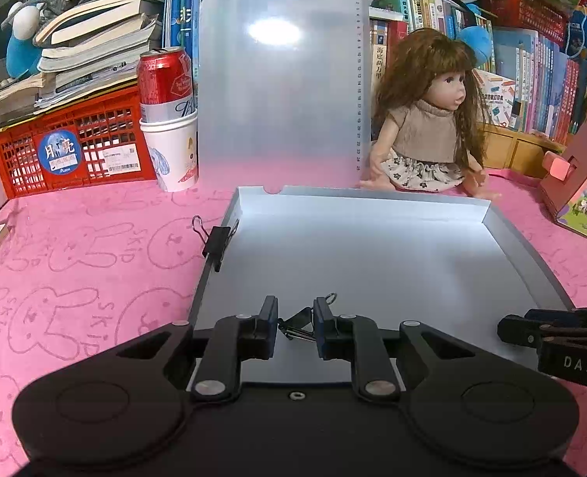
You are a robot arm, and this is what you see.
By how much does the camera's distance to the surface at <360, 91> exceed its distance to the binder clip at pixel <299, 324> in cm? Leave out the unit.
15.6
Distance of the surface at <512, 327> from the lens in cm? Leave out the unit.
16.9
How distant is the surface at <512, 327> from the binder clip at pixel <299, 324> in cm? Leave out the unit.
16.6
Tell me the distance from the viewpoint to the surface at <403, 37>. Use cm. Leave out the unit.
32.2
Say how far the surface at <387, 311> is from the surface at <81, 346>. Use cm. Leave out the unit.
23.8
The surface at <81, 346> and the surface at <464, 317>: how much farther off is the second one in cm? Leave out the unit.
3.2
